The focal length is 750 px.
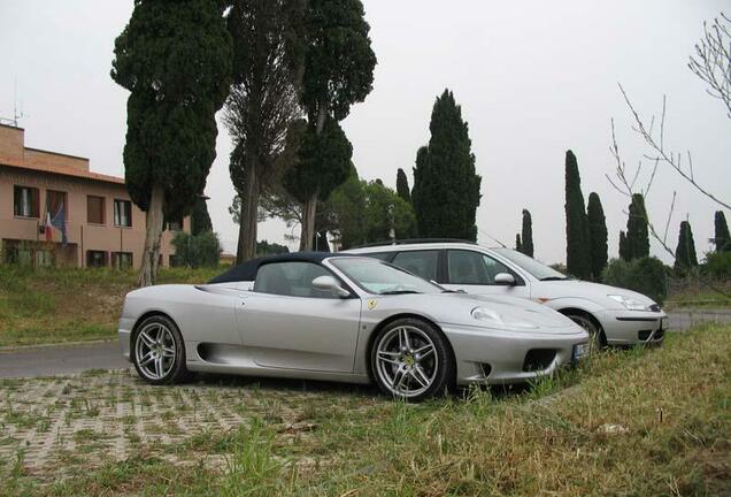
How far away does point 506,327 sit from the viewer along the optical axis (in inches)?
236

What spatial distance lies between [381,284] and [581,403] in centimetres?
283

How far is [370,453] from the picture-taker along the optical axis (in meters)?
3.63

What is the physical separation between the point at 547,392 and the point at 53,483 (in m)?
3.33

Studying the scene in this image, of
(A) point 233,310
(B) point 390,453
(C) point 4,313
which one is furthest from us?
(C) point 4,313

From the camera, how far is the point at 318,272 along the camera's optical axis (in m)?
7.02

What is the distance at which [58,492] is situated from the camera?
3344 millimetres

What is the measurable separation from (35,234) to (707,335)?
3407cm

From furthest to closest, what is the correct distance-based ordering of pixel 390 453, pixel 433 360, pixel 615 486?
pixel 433 360 > pixel 390 453 > pixel 615 486

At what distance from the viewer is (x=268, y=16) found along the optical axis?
24.7 meters

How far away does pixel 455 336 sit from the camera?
5.90 m

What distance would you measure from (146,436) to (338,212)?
6088cm

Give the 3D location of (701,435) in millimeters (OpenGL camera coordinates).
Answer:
(1506, -837, -3344)

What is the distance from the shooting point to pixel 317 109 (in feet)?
89.5

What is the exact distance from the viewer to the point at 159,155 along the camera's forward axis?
20.2 meters

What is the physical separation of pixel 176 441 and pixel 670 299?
74.1 feet

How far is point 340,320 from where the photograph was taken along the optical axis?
6426 millimetres

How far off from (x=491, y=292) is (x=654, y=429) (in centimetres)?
519

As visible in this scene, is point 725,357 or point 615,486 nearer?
point 615,486

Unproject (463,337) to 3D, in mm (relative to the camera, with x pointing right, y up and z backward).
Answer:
(774, -701, -5879)

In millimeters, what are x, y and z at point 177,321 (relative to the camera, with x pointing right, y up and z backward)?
(-1846, -717, -7332)

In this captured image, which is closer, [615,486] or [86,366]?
[615,486]

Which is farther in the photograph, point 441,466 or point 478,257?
point 478,257
